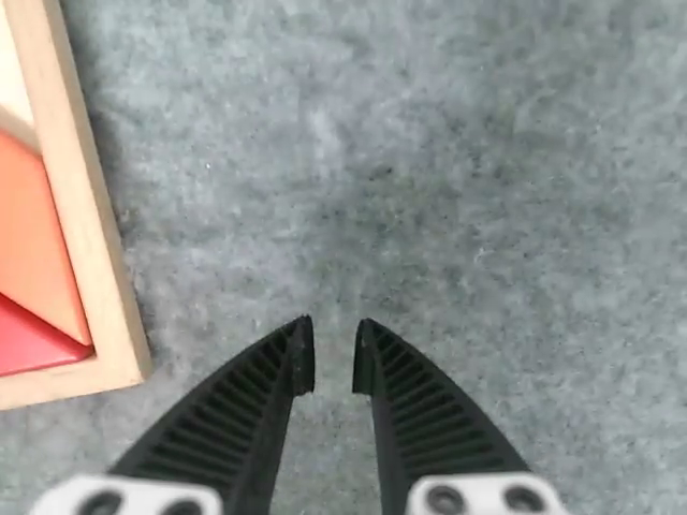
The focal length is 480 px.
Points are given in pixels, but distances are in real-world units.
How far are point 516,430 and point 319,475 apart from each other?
6.1cm

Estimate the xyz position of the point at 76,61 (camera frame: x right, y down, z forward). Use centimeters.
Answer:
(-7.3, -5.2, 12.8)

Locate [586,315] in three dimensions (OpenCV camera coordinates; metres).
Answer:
(0.068, 0.017, 0.142)

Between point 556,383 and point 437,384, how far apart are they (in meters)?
0.06

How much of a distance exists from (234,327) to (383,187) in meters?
0.06

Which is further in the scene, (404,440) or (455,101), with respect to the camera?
(455,101)

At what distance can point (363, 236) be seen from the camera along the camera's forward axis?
0.14 metres

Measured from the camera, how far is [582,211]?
0.449ft

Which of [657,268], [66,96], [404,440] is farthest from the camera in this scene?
[657,268]

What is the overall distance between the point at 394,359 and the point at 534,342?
5.3cm

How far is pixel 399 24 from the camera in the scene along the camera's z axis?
0.417ft

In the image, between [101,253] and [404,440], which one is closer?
[404,440]

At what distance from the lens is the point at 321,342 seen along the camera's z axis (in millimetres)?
139

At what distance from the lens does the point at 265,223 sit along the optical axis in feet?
0.44

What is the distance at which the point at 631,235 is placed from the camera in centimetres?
13.8

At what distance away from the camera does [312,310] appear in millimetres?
138

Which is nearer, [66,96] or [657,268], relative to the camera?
[66,96]

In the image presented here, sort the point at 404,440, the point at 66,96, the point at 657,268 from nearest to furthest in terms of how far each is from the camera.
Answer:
1. the point at 404,440
2. the point at 66,96
3. the point at 657,268

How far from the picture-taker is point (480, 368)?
14.3 cm

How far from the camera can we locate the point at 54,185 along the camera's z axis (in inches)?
4.80

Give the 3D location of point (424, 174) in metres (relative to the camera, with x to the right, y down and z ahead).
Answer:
(0.019, -0.023, 0.133)

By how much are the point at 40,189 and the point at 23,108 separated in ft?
0.08

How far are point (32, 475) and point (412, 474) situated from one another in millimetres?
125
